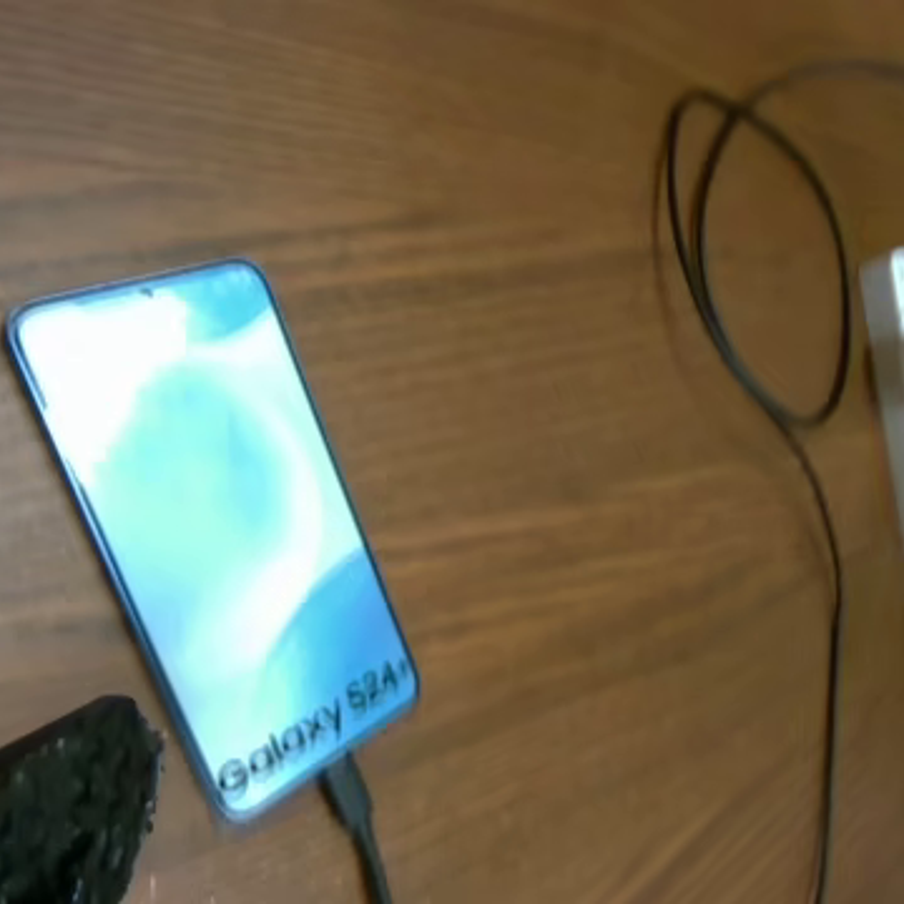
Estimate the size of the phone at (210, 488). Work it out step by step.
Physical size ≈ 15.7 cm
Edge pixels: (124, 283), (326, 762)
Size in the image = √((326 - 124)² + (762 - 283)²) = 520 px
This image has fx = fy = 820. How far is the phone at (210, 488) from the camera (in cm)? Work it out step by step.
Distance from the camera = focal length × physical size / size in the image = 820 × 15.7 / 520 = 24.8 cm
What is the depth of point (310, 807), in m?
0.261
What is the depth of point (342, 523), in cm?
27.0
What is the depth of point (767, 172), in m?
0.493
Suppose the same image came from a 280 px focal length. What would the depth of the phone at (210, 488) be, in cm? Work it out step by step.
Distance from the camera = focal length × physical size / size in the image = 280 × 15.7 / 520 = 8.5 cm
